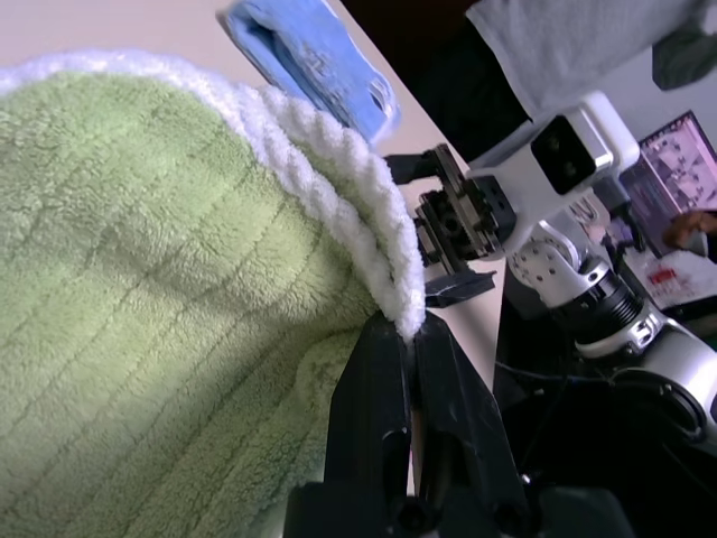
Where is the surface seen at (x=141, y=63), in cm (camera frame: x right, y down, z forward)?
(-6.0, -5.8, 12.1)

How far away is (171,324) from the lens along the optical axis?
0.416ft

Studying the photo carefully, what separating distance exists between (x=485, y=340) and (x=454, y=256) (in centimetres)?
20.4

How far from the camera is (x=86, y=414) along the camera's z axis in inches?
4.63

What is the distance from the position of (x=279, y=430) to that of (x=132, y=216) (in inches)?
2.85

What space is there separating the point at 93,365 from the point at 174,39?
303 mm

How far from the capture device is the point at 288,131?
5.21 inches

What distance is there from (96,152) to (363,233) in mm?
73

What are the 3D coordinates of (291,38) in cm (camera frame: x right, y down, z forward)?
(-5.8, -20.5, 38.2)

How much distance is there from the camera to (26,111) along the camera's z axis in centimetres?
10.6

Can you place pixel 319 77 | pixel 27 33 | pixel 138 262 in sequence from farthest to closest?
pixel 319 77
pixel 27 33
pixel 138 262

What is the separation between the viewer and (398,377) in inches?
3.47

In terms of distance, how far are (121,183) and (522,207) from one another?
0.758 ft

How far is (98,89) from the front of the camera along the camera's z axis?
0.376 ft

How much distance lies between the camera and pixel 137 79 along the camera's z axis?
12.0 cm

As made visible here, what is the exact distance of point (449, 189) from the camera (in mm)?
277

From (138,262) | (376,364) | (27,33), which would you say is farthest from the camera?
(27,33)

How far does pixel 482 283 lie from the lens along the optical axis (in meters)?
0.267

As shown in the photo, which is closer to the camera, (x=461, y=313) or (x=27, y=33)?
(x=27, y=33)

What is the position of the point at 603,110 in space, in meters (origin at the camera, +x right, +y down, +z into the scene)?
(0.136, -0.090, 0.242)

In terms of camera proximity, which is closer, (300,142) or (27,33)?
(300,142)

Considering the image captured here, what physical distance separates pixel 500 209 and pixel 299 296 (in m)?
0.184

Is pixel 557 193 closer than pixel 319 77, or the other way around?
pixel 557 193
